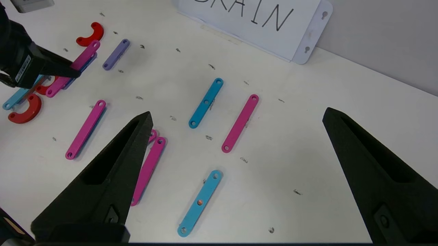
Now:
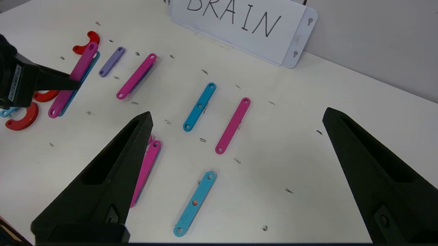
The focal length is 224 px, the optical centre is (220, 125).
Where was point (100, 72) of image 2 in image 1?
[104, 65]
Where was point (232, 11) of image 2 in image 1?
[242, 3]
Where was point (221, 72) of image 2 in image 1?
[229, 67]
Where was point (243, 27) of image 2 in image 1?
[253, 20]
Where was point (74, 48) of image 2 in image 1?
[77, 40]
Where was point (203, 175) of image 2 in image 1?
[209, 174]
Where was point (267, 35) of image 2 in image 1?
[277, 29]
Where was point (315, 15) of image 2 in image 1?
[330, 9]
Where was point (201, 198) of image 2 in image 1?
[206, 197]
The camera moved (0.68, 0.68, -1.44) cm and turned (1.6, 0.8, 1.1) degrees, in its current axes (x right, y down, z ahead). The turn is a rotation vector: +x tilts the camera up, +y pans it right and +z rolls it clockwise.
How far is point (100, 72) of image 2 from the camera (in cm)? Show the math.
Match in image 1: (104, 65)
Lens distortion: small
With the camera's turn undone = (104, 65) rotated by (-1.6, -0.8, -1.1) degrees = (100, 74)
Shift in y = 74 - 72 = 2 px, too small to triangulate
Depth ≈ 50.4 cm
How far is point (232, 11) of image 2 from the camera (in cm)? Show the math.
Match in image 1: (242, 3)
Lens distortion: small
With the camera's turn undone = (242, 3) rotated by (-1.6, -0.8, -1.1) degrees = (236, 11)
Shift in x = 236 - 232 = 4 px, too small to triangulate
Depth ≈ 47.0 cm
